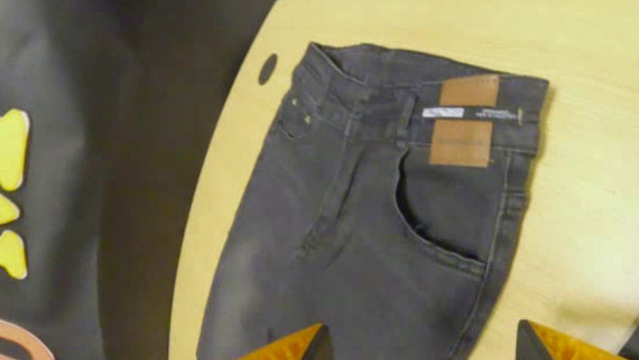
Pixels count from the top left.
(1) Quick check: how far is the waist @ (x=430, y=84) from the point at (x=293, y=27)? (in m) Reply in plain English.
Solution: Roughly 0.317 meters in a straight line.
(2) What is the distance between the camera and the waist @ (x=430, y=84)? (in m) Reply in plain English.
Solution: It's roughly 0.251 meters from the lens.
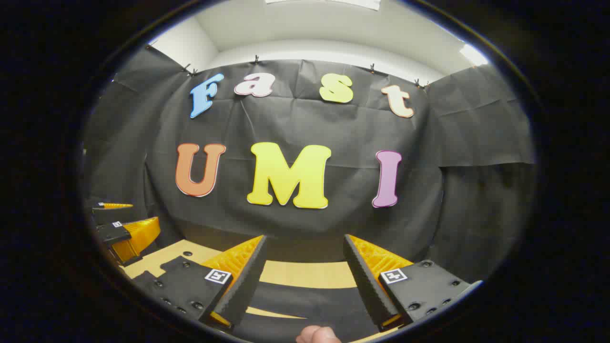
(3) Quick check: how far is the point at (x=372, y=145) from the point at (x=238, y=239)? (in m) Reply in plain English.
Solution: Roughly 0.837 meters in a straight line.
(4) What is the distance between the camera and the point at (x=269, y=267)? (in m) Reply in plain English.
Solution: It's roughly 0.574 meters from the lens.
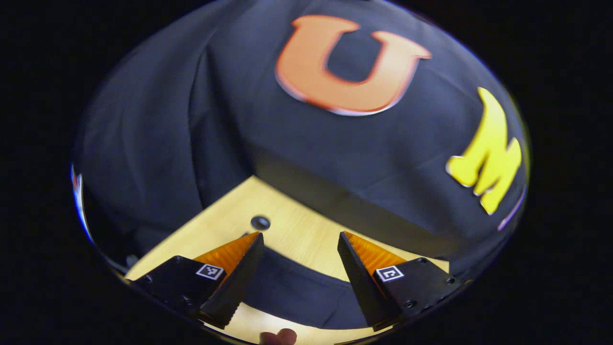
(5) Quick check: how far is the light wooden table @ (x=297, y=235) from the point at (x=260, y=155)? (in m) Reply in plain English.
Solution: Roughly 0.276 meters in a straight line.
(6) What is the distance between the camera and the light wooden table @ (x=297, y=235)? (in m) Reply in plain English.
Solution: It's roughly 0.403 meters from the lens.
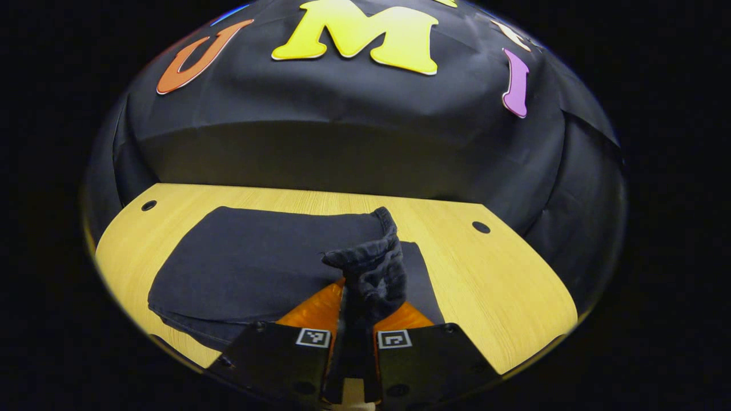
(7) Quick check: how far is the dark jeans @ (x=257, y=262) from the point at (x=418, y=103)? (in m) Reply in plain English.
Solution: Roughly 0.433 meters in a straight line.
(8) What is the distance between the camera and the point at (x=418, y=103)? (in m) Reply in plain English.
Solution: It's roughly 0.318 meters from the lens.
